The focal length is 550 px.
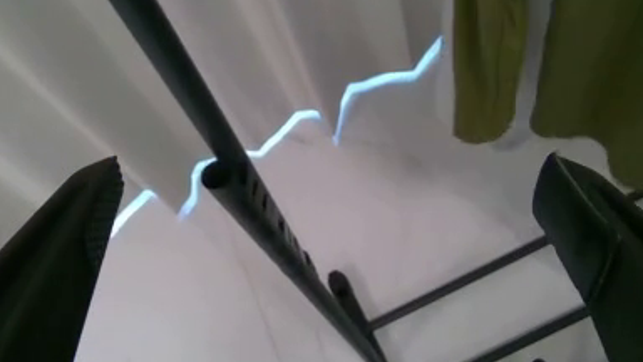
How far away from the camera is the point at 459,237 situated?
1114mm

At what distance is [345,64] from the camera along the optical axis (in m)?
1.252

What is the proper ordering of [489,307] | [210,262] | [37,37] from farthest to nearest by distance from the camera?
[210,262], [489,307], [37,37]

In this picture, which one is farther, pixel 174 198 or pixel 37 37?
pixel 174 198

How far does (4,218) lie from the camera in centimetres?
119.0

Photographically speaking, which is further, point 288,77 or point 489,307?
point 288,77

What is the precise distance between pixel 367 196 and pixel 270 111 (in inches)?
12.02

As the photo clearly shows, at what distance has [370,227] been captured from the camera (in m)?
1.171

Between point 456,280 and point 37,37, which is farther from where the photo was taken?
point 456,280

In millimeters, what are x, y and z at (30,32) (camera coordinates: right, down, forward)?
(-480, -246, 868)

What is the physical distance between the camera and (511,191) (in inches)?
44.81

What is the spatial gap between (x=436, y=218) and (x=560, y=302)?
278 millimetres

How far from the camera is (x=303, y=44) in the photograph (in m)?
1.123

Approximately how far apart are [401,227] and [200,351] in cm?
49.3

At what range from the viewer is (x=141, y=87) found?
1.088 metres

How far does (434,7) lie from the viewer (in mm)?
1222

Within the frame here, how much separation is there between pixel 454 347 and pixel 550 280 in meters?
0.216

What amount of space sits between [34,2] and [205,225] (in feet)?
1.967

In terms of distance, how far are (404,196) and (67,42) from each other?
72.9 cm

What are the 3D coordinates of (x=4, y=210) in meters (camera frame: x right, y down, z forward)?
(-0.718, 0.067, 1.180)

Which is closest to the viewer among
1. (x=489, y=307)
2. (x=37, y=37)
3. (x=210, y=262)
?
(x=37, y=37)

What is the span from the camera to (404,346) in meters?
1.031

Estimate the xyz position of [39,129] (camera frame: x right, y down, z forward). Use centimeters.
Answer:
(-55.6, -10.1, 103.5)
